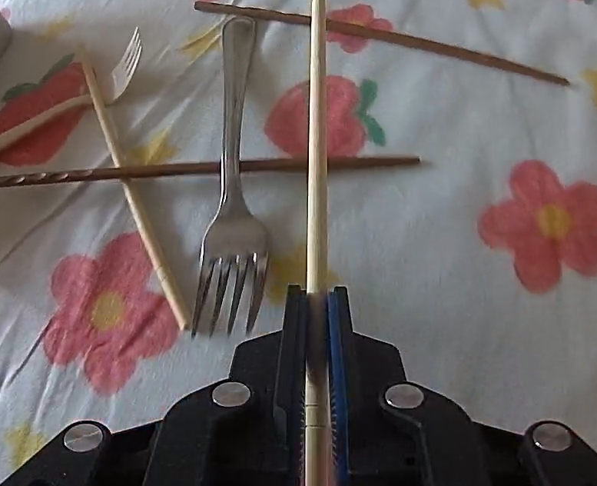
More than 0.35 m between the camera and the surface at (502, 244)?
No
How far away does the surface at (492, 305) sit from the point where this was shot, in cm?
About 16.1 cm
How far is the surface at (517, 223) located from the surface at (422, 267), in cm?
About 4.2 cm
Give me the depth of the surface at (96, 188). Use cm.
About 21.3 cm
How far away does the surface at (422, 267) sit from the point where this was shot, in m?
About 0.171 m
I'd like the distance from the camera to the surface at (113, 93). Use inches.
About 9.3 in
